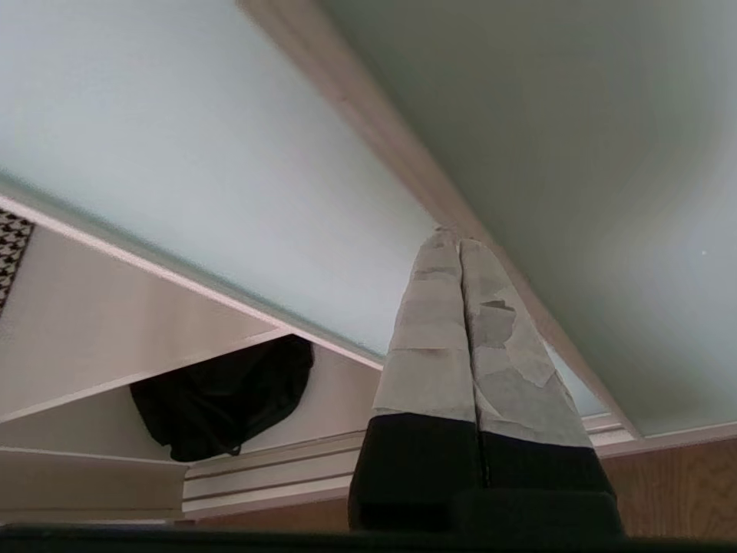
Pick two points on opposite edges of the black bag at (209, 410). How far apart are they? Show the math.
Real size ≈ 33.5 cm
Edge pixels: (148, 430), (307, 380)
Apparent size = √((307 - 148)² + (430 - 380)²) = 167 px
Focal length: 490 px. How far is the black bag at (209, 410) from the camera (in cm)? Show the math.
Distance = focal length × real size / apparent size = 490 × 33.5 / 167 = 98.3 cm
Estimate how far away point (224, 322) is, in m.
0.511
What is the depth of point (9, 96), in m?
0.150
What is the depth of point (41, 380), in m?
0.618
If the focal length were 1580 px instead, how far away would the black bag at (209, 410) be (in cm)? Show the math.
Distance = focal length × real size / apparent size = 1580 × 33.5 / 167 = 316.9 cm
